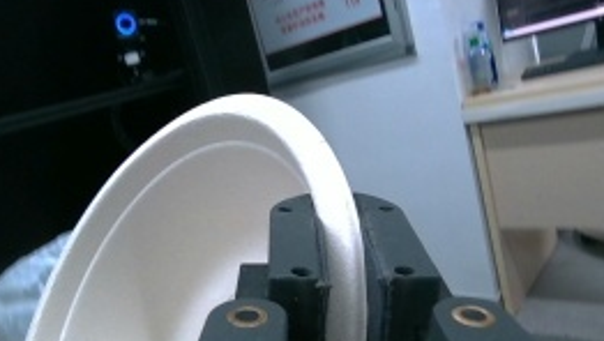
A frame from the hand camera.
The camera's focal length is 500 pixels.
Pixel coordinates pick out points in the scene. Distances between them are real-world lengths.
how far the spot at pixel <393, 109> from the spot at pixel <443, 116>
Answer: 0.6 feet
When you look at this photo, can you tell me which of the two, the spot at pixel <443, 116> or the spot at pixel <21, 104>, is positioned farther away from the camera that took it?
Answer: The spot at pixel <443, 116>
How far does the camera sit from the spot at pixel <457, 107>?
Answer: 5.0 feet
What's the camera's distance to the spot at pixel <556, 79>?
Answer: 4.8 feet
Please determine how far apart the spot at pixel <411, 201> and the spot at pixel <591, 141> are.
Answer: 1.9 feet
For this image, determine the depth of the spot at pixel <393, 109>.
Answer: 5.4 feet
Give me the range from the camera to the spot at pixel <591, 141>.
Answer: 4.5 feet
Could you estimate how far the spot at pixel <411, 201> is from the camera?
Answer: 5.7 feet
